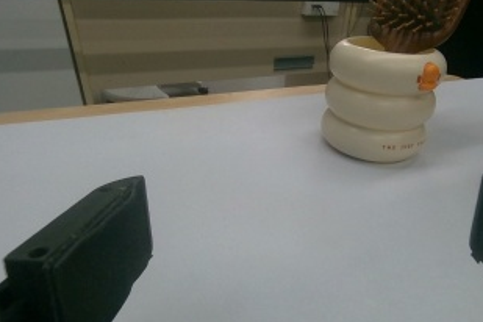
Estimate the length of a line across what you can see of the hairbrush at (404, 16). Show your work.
Real span ≈ 7.5 cm
Edges: (372, 16), (461, 16)
Span in pixels = 461 - 372 = 89 px
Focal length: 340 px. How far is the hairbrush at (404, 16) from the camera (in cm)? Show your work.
Depth = focal length × real span / span in pixels = 340 × 7.5 / 89 = 28.7 cm
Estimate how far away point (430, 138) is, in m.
0.38
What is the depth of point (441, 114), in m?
0.44
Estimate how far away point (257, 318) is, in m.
0.17
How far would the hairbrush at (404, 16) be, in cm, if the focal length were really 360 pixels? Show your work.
Depth = focal length × real span / span in pixels = 360 × 7.5 / 89 = 30.3 cm
